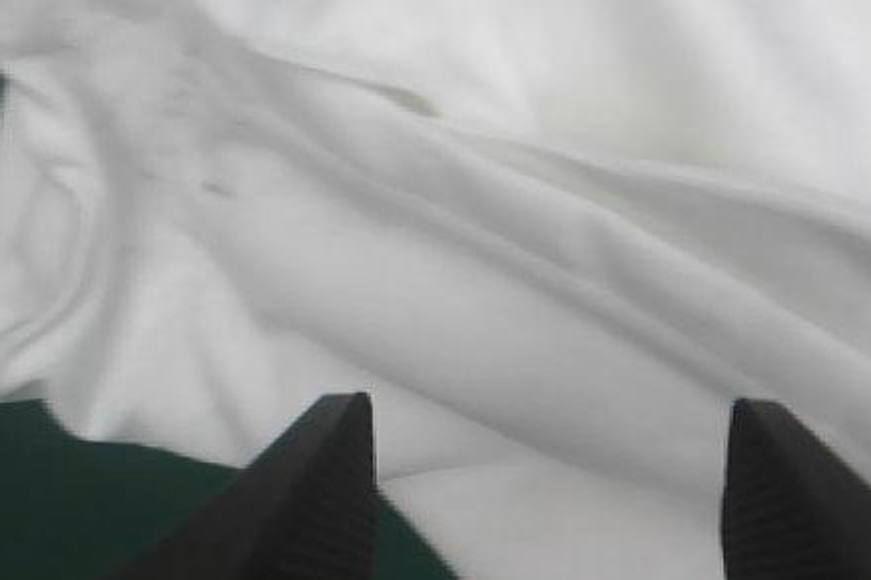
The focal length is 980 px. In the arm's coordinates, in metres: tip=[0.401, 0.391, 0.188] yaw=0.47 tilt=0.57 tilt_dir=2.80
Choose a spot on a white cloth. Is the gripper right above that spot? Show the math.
White cloth: pixel (551, 114)
Spot straight below the gripper: (718, 384)
Offset right in the picture ≈ -0.038 m
Offset up in the picture ≈ 0.057 m
Picture right, in the arm's axes = (cos(yaw), sin(yaw)) = (cos(0.47), sin(0.47)) = (0.892, 0.453)
Picture up, in the arm's axes = (-sin(yaw), cos(yaw)) = (-0.453, 0.892)
Move = offset right · picture right + offset up · picture up = -0.038 · (0.892, 0.453) + 0.057 · (-0.453, 0.892) = (-0.060, 0.034) m
Goal = tip + move = (0.401, 0.391) + (-0.060, 0.034) = (0.341, 0.425) m
Length of the move = √((-0.060)² + 0.034²) = 0.069 m
Lined up (within 0.02 m)? 0.069 ≥ 0.02, so no
